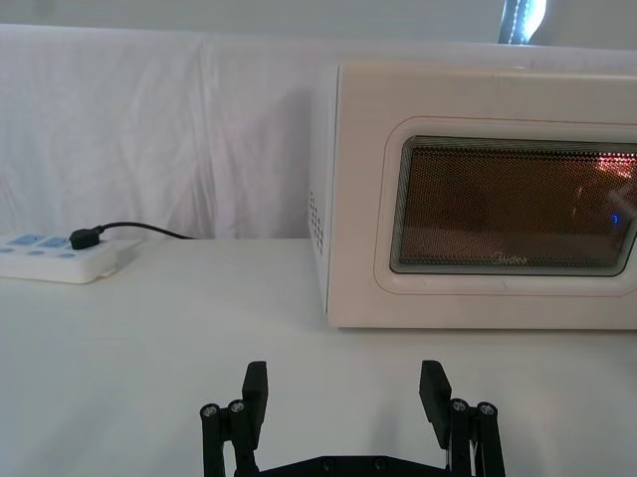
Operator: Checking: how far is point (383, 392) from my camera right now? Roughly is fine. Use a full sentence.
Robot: The z-distance from the camera to point (383, 392) is 32 cm.
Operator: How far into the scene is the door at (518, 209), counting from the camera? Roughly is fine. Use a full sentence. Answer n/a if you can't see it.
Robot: Seen from the camera, the door at (518, 209) lies at a depth of 35 cm.
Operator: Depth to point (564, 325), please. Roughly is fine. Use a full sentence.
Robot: The distance between the lens and point (564, 325) is 40 cm.
